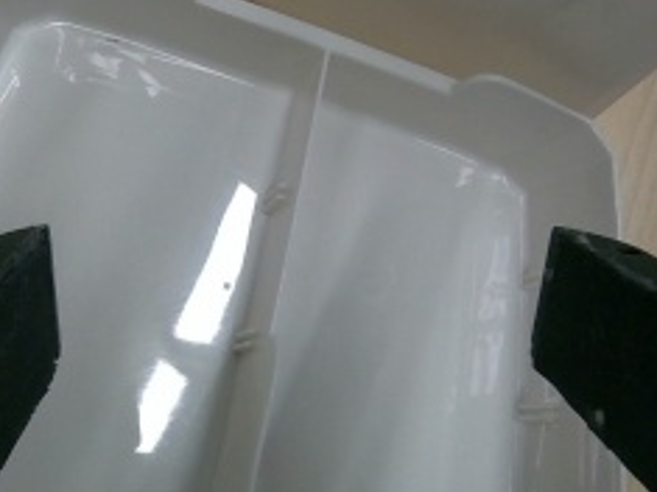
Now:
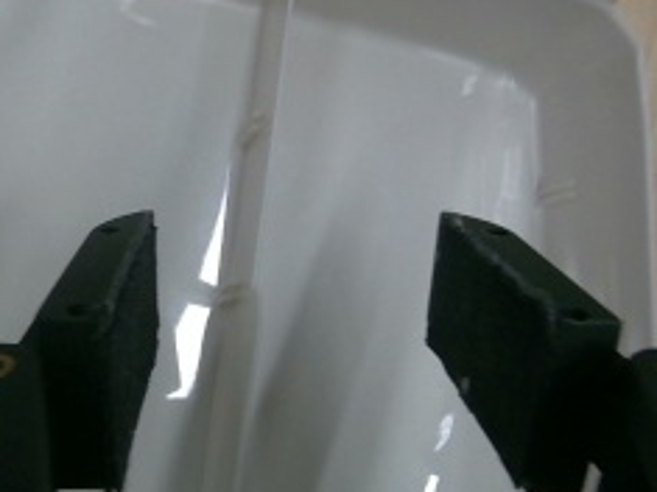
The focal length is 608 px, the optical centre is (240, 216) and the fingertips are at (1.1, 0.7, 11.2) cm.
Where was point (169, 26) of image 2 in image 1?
[211, 103]
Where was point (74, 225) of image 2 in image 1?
[115, 268]
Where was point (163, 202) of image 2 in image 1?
[192, 255]
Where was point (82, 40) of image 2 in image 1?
[135, 108]
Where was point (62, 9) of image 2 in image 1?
[121, 80]
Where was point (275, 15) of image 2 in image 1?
[303, 102]
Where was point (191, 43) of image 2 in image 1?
[228, 119]
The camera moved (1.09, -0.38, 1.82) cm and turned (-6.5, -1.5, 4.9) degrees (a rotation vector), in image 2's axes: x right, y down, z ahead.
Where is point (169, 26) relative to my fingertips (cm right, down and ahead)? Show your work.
In image 1: (211, 103)
Lens distortion: small
Without the rotation = (211, 103) rotated by (6.5, 1.5, -4.9) degrees = (214, 32)
Shift in x = 214 - 169 = 45 px
Pixels from centre = 214 - 240 = -26 px
Depth = (focal length × move right - pixels from centre × move ahead) / shift = (608 × 1.09 - (-26) × 1.82) / 45 = (662.72 - (-47.32)) / 45 = 710.04 / 45 = 15.8 cm
Right of the camera = (x - centre x) × depth / focal length = (169 - 240) × 15.8 / 608 = -1.8 cm
Down from the camera = (y - centre y) × depth / focal length = (26 - 216) × 15.8 / 608 = -4.9 cm
From the fingertips = (right, down, depth) - fingertips = (-1.8, -4.9, 15.8) - (1.1, 0.7, 11.2) = (-2.9, -5.6, 4.6) cm
Between the fingers? no
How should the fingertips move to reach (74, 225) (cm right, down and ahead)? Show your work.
In image 1: (115, 268)
Lens distortion: small
Without the rotation = (115, 268) rotated by (6.5, 1.5, -4.9) degrees = (134, 209)
Shift in x = 134 - 74 = 60 px
Pixels from centre = 134 - 240 = -106 px
Depth = (focal length × move right - pixels from centre × move ahead) / shift = (608 × 1.09 - (-106) × 1.82) / 60 = (662.72 - (-192.92)) / 60 = 855.64 / 60 = 14.3 cm
Right of the camera = (x - centre x) × depth / focal length = (74 - 240) × 14.3 / 608 = -3.9 cm
Down from the camera = (y - centre y) × depth / focal length = (225 - 216) × 14.3 / 608 = 0.2 cm
From the fingertips = (right, down, depth) - fingertips = (-3.9, 0.2, 14.3) - (1.1, 0.7, 11.2) = (-5.0, -0.5, 3.1) cm
Between the fingers? no
